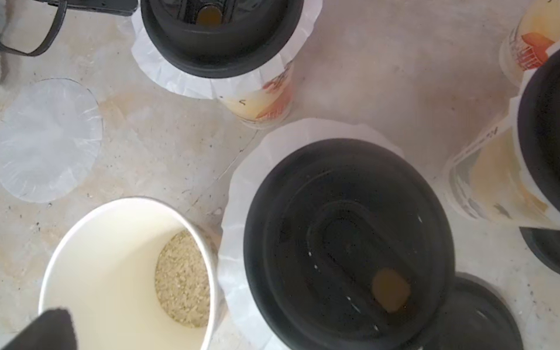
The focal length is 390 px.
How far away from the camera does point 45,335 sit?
0.283ft

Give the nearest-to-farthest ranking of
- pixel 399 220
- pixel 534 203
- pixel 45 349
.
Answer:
pixel 45 349
pixel 399 220
pixel 534 203

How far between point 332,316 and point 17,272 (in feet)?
1.109

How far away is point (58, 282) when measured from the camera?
0.198m

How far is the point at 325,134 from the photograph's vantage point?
19.3 centimetres

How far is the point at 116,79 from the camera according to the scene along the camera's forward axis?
38.8cm

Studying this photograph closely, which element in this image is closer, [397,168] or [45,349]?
[45,349]

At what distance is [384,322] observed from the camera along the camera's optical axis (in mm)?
161

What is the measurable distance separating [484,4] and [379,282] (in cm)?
32.0

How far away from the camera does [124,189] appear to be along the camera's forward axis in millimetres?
372

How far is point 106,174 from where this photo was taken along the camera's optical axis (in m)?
0.375

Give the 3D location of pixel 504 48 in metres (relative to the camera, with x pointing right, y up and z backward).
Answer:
(0.199, 0.107, -0.355)

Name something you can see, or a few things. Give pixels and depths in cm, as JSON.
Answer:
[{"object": "flat leak-proof paper", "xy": [47, 138], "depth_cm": 38.3}]

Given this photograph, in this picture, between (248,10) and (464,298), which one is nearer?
(248,10)

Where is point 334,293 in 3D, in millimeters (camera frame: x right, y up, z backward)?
(21, -42, -164)

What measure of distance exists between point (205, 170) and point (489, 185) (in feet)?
0.753

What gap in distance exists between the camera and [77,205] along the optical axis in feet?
1.222

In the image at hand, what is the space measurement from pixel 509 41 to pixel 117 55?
1.226ft
